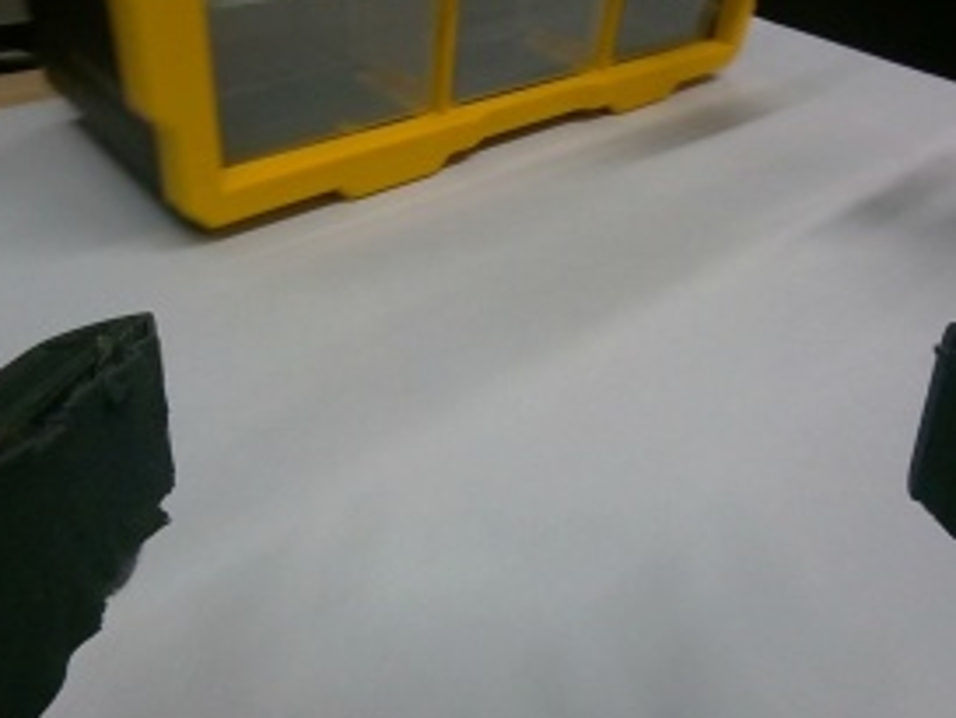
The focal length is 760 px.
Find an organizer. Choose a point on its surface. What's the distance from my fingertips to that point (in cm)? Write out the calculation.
Where the fingertips would meet: pixel (534, 370), depth: about 11.4 cm
Organizer: pixel (295, 47), depth: about 29.7 cm
Ahead = object depth - fingertip depth = 29.7 - 11.4 = 18.3 cm
Right of the fingertips: about -7.7 cm
Down from the fingertips: about -11.4 cm
Straight-line distance = sqrt(ahead^2 + right^2 + down^2) = sqrt(18.3^2 + (-7.7)^2 + (-11.4)^2) = 22.9 cm
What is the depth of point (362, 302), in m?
0.283
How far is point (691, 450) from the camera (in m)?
0.241
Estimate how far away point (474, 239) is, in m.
0.325
